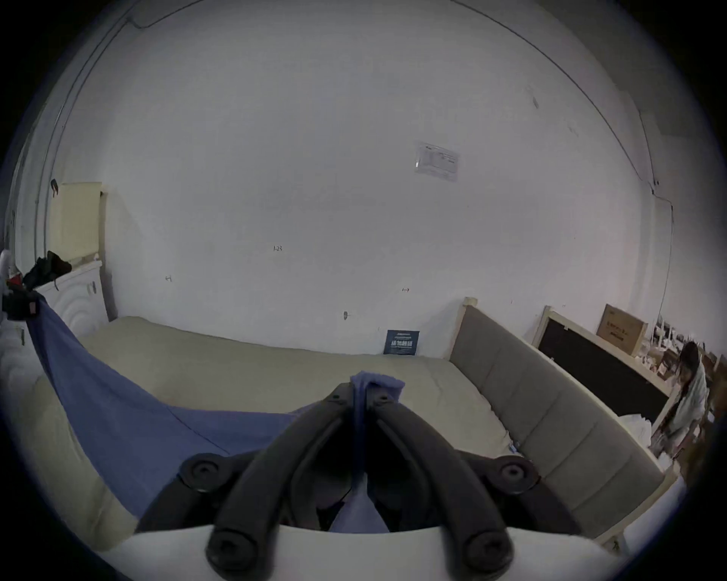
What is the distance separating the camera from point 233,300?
92.2 cm

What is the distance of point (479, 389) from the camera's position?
0.77 meters

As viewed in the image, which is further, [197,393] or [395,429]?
[197,393]

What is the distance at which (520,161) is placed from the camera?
2.910ft

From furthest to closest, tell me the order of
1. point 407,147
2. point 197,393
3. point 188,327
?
point 188,327 > point 407,147 > point 197,393

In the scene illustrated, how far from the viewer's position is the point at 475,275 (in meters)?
1.05

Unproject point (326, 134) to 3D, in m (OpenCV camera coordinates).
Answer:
(-0.163, -0.684, 0.767)

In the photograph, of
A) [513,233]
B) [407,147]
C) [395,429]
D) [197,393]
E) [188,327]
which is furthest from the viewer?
[513,233]

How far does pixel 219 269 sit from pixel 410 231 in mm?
916

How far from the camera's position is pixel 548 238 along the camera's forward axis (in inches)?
41.43

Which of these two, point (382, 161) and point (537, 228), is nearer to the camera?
point (382, 161)

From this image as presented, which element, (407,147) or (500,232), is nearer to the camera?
(407,147)

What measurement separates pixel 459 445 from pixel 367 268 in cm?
79.1

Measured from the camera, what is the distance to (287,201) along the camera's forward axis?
2.745 ft

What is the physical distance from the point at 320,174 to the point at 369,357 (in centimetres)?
88.5

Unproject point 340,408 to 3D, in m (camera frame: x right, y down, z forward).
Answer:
(-0.010, 0.050, 0.083)

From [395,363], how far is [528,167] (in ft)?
4.52

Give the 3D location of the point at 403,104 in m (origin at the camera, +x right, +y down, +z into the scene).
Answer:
(0.189, -0.884, 0.753)

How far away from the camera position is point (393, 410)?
0.271ft

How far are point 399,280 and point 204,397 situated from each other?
0.94m

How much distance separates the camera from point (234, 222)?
2.706 feet

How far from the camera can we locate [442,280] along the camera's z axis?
3.386 ft

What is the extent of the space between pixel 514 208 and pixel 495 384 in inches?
37.16
